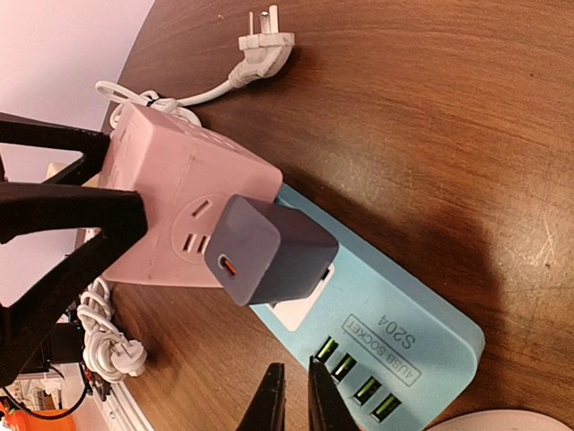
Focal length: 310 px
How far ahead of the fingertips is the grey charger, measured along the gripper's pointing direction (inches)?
0.4
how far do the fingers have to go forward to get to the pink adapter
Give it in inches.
1.2
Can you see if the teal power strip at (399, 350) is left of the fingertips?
no
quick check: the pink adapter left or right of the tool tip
left
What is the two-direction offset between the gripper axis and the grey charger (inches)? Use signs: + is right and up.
-0.3, 1.7
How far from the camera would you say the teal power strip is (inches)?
3.4
